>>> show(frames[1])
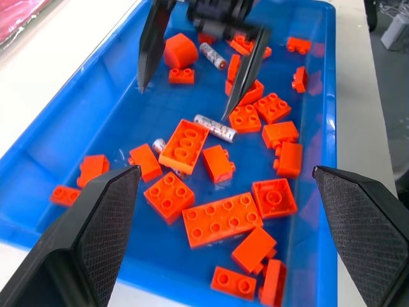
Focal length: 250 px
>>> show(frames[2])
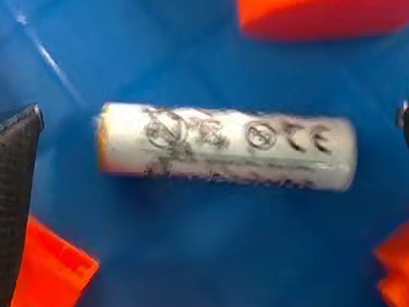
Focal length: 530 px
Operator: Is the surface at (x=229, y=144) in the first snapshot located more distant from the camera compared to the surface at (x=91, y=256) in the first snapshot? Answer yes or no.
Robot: Yes
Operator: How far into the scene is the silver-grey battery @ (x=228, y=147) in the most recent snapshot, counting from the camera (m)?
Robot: 0.101 metres
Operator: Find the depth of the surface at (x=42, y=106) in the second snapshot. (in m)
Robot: 0.111 metres
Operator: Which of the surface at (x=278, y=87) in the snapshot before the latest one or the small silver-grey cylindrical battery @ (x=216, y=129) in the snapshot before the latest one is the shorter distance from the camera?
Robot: The small silver-grey cylindrical battery @ (x=216, y=129) in the snapshot before the latest one
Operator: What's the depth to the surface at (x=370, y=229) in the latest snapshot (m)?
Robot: 0.111 metres
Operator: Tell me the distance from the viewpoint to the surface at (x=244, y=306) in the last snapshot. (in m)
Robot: 0.110 metres
